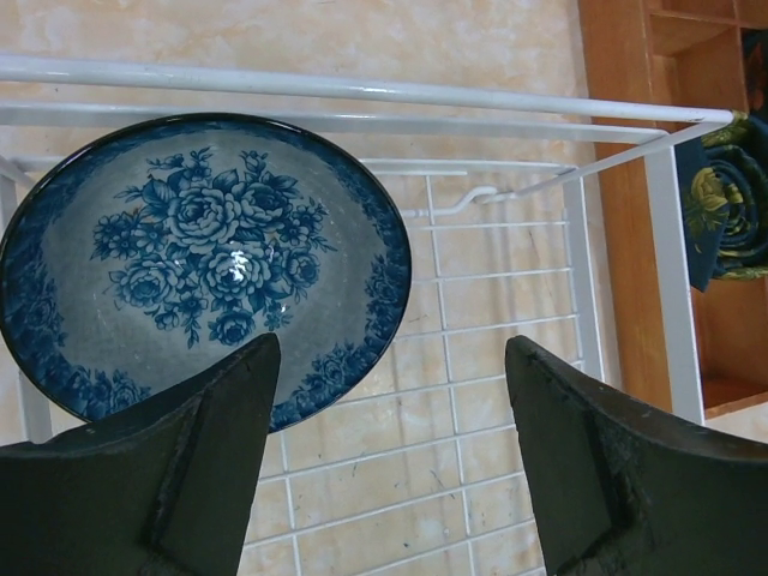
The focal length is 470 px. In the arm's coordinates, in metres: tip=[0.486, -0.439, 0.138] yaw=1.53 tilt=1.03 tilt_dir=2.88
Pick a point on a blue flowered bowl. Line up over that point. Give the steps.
Blue flowered bowl: pixel (205, 252)
Spot straight below the gripper: (366, 348)
Gap right in the picture ~ -0.060 m
Gap up in the picture ~ 0.036 m
Picture right, in the arm's axes = (cos(yaw), sin(yaw)) = (cos(1.53), sin(1.53)) = (0.041, 0.999)
Picture up, in the arm's axes = (-sin(yaw), cos(yaw)) = (-0.999, 0.041)
Move = gap right * picture right + gap up * picture up = -0.060 * (0.041, 0.999) + 0.036 * (-0.999, 0.041) = (-0.038, -0.058) m
New position = tip + move = (0.486, -0.439) + (-0.038, -0.058) = (0.448, -0.497) m
Length of the move = sqrt((-0.038)**2 + (-0.058)**2) = 0.069 m
Already lined up (within 0.02 m)? 0.069 >= 0.02, so no
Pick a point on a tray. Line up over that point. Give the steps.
Tray: pixel (624, 180)
Spot straight below the gripper: (366, 348)
Gap right in the picture ~ 0.194 m
Gap up in the picture ~ 0.109 m
Picture right, in the arm's axes = (cos(yaw), sin(yaw)) = (cos(1.53), sin(1.53)) = (0.041, 0.999)
Picture up, in the arm's axes = (-sin(yaw), cos(yaw)) = (-0.999, 0.041)
Move = gap right * picture right + gap up * picture up = 0.194 * (0.041, 0.999) + 0.109 * (-0.999, 0.041) = (-0.101, 0.198) m
New position = tip + move = (0.486, -0.439) + (-0.101, 0.198) = (0.385, -0.241) m
Length of the move = sqrt((-0.101)**2 + 0.198**2) = 0.222 m
Already lined up (within 0.02 m)? 0.222 >= 0.02, so no
